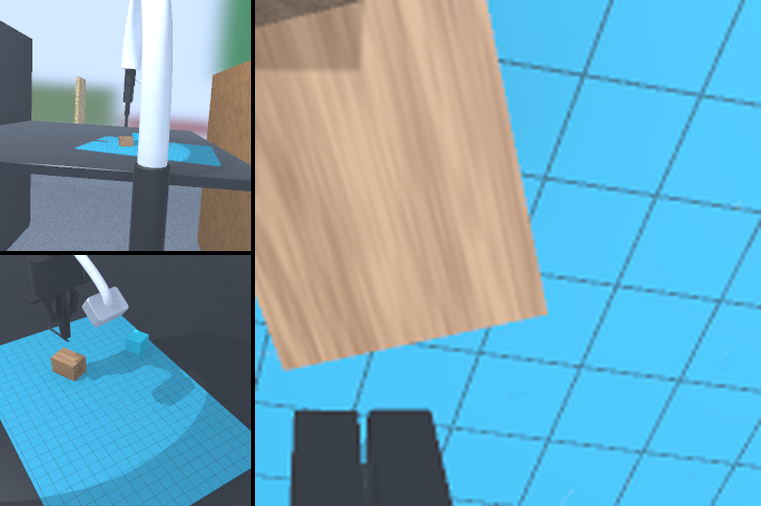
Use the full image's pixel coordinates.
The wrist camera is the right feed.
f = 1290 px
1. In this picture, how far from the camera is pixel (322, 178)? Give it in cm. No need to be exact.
Close to 16 centimetres.
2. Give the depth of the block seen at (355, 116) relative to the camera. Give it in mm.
Approximately 151 millimetres.
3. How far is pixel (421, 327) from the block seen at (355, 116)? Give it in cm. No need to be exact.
It's about 3 centimetres.
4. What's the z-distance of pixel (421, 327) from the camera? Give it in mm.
I'd say 172 millimetres.
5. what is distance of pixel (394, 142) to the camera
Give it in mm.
That's 154 millimetres.
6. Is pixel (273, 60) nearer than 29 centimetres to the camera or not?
Yes.
